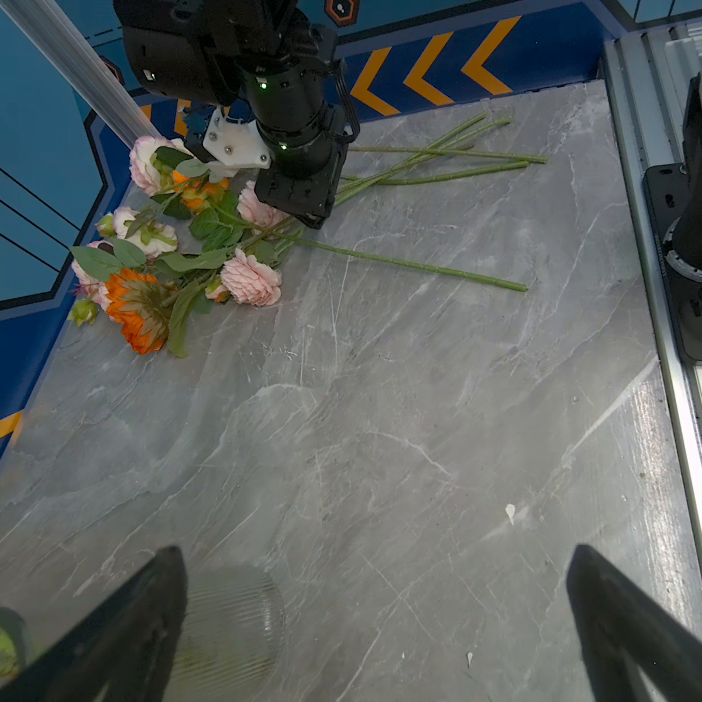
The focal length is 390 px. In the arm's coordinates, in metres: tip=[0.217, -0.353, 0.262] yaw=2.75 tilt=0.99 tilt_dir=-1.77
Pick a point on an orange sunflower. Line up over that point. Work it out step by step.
Orange sunflower: at (135, 308)
Going straight down, the gripper lands at: (463, 570)
Offset right in the image ≈ -0.318 m
Offset up in the image ≈ 0.238 m
Image right, in the arm's axes = (cos(yaw), sin(yaw)) = (cos(2.75), sin(2.75)) = (-0.924, 0.382)
Image up, in the arm's axes = (-sin(yaw), cos(yaw)) = (-0.382, -0.924)
Move = offset right × image right + offset up × image up = -0.318 × (-0.924, 0.382) + 0.238 × (-0.382, -0.924) = (0.203, -0.341) m
New position = tip + move = (0.217, -0.353) + (0.203, -0.341) = (0.420, -0.694) m
Distance to move = √(0.203² + (-0.341)²) = 0.397 m
Lined up before the move (within 0.02 m)? 0.397 ≥ 0.02, so no
